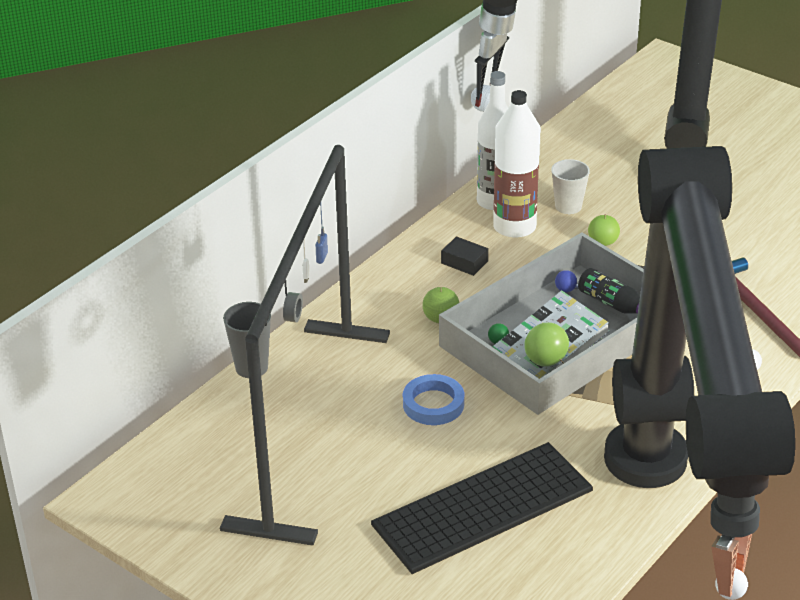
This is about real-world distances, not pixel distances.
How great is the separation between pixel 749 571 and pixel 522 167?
3.196ft

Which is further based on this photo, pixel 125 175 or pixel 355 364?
pixel 125 175

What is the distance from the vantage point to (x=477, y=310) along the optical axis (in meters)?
3.185

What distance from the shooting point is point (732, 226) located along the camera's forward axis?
3.453 metres

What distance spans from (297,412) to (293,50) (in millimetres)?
2405

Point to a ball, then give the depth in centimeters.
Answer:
[566,281], 325.6 centimeters

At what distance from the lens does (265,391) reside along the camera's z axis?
3077 mm

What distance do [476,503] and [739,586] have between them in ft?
2.048

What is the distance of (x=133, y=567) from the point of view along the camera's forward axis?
2.755 meters

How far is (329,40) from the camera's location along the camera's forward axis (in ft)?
17.296

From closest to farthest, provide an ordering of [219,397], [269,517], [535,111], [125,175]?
[269,517], [219,397], [535,111], [125,175]

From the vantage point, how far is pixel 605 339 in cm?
305.9

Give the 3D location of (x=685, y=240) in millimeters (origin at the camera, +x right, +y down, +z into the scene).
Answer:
(400, -83, 2372)

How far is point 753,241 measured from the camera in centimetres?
341.2

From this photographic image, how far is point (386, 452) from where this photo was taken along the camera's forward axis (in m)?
2.947

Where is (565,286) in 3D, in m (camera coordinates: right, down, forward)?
(0.318, -0.026, 3.259)

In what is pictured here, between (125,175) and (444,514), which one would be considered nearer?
(444,514)

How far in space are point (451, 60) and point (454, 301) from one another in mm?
562
